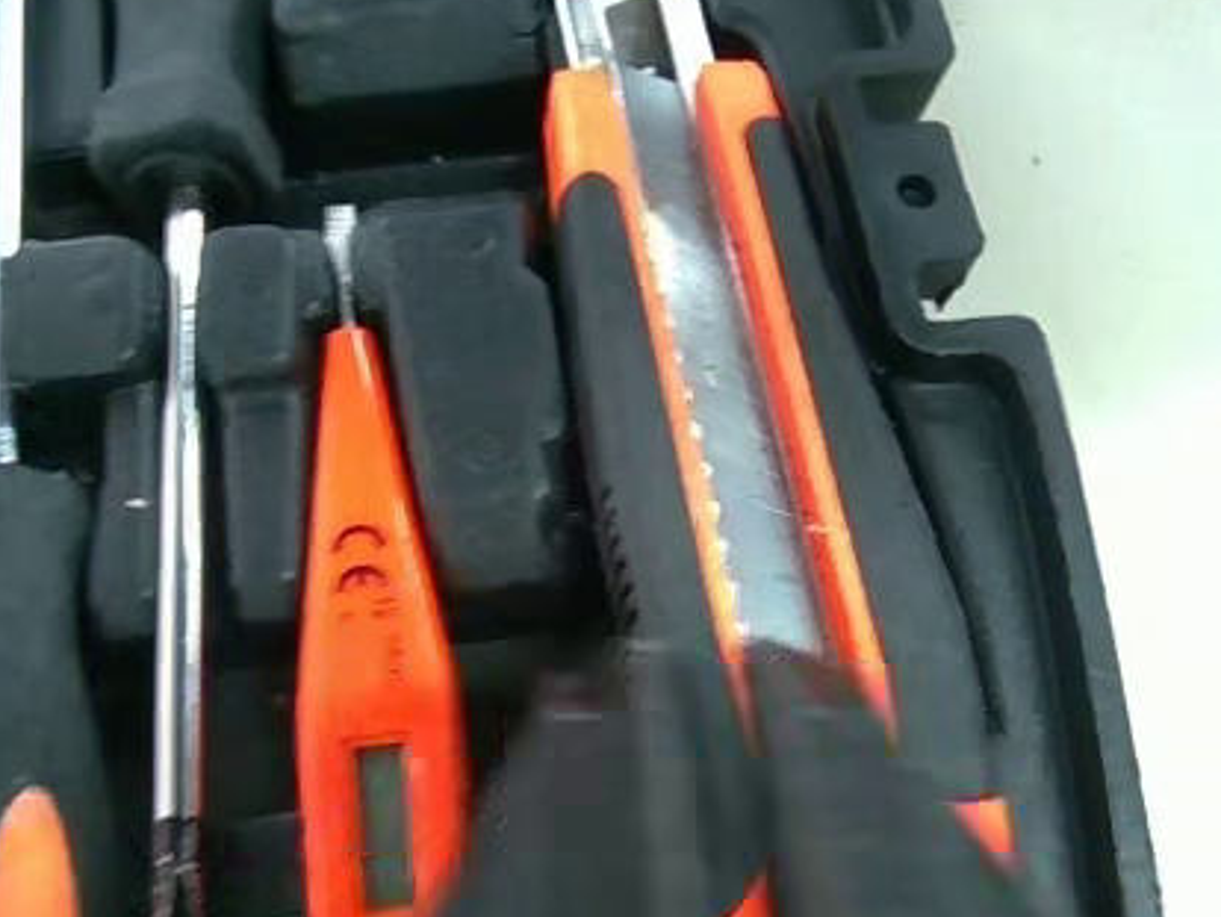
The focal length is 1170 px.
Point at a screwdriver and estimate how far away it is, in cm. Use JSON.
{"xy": [376, 717], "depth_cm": 12.4}
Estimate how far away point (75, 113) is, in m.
0.154
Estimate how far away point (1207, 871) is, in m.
0.143
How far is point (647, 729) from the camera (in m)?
0.087
